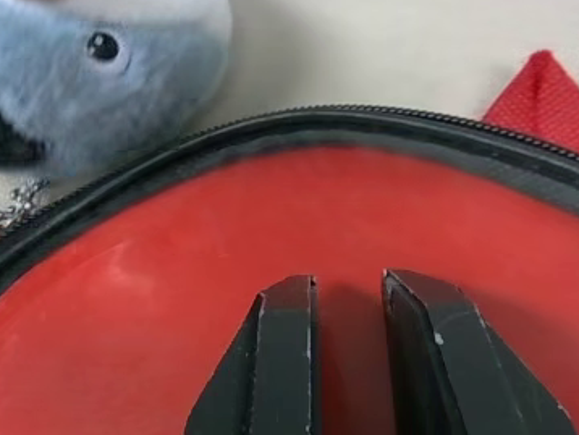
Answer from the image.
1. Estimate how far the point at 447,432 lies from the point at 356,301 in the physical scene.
about 46 millimeters
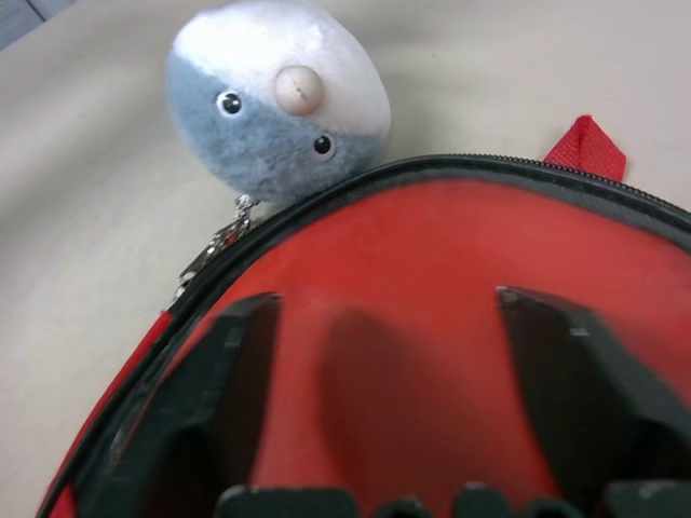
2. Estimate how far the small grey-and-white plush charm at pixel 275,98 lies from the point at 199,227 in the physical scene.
about 84 millimeters
